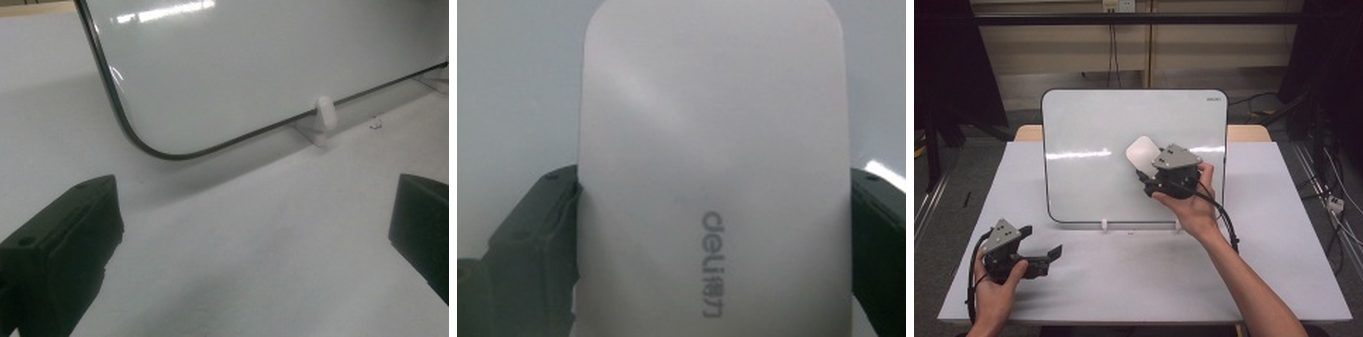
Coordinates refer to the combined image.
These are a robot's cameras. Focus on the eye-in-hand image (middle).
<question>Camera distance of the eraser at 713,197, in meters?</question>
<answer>0.085 m.</answer>
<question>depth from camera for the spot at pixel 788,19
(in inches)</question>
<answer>3.5 in.</answer>
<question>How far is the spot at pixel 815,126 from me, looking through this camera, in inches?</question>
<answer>3.4 in.</answer>
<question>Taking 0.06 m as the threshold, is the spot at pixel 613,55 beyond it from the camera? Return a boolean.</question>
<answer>True</answer>
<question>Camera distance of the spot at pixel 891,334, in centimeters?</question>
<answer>7.6 cm.</answer>
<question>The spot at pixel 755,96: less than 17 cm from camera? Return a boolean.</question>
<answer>True</answer>
